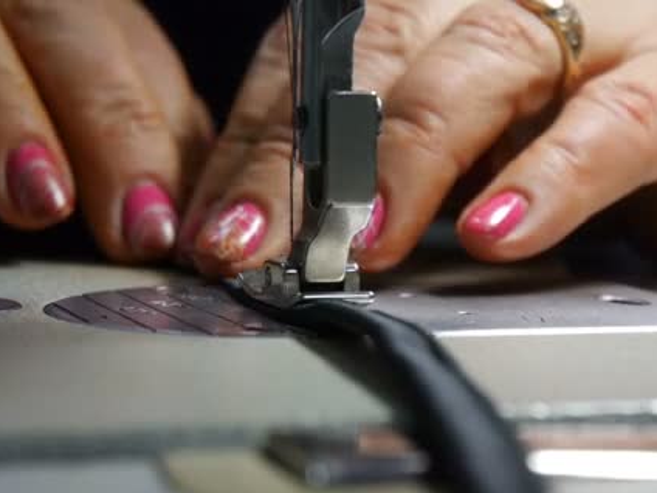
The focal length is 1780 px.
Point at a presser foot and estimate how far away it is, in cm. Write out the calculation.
Position in the image: (296, 289)
Endpoints: (237, 282), (374, 293)
Apparent size = sqrt((374 - 237)^2 + (293 - 282)^2) = 137 px
Actual size ≈ 2.3 cm
Distance = focal length * actual size / apparent size = 1780 * 2.3 / 137 = 29.9 cm
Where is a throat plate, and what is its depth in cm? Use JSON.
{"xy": [417, 306], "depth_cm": 30.1}
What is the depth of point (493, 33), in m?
0.366
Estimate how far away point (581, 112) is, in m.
0.358
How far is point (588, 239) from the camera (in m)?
0.432
